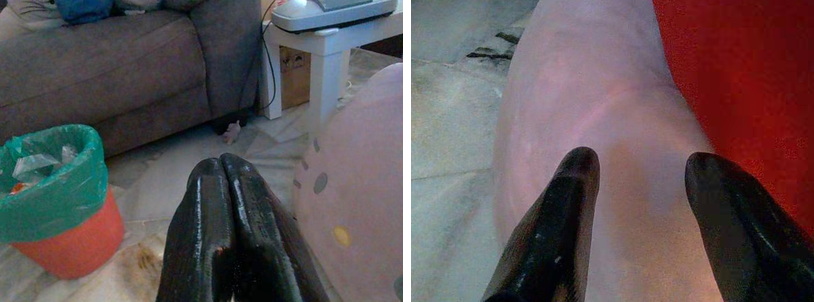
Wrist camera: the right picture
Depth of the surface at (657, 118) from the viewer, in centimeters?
Around 13.6 cm.

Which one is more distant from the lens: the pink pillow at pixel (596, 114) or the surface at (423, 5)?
The surface at (423, 5).

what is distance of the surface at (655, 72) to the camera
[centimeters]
Around 15.0 cm.

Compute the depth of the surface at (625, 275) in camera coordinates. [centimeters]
Around 12.3 cm.

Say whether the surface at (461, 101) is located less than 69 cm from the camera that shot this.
Yes.

